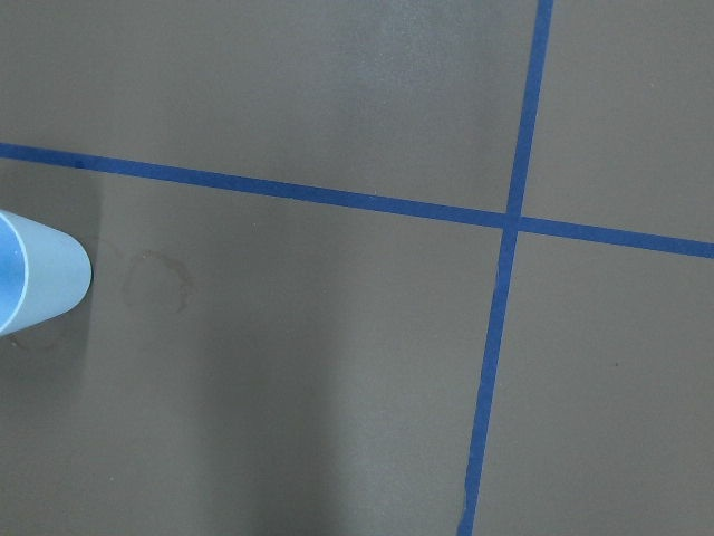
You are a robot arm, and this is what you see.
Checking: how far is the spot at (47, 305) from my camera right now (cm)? 29.8cm.
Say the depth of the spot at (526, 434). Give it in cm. 34.8cm.
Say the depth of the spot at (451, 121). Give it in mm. 343mm.
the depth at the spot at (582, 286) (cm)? 34.5cm.
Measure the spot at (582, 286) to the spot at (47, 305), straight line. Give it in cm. 33.4cm.
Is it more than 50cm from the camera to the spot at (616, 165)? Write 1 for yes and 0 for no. 0
